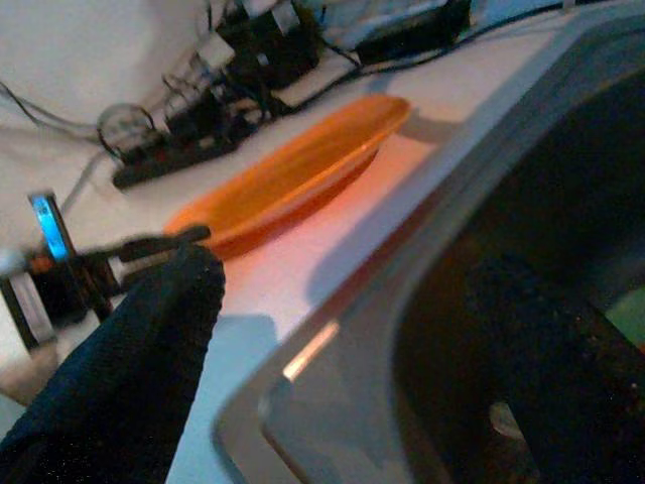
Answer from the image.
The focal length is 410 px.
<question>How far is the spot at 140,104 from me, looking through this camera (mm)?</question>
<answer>~715 millimeters.</answer>
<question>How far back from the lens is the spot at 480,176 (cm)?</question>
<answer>~27.2 centimeters.</answer>
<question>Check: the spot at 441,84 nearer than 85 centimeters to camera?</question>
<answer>Yes.</answer>
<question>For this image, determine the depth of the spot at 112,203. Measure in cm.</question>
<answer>~64.2 centimeters.</answer>
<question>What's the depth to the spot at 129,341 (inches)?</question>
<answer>~2.6 inches.</answer>
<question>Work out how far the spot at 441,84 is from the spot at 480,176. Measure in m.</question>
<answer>~0.177 meters.</answer>
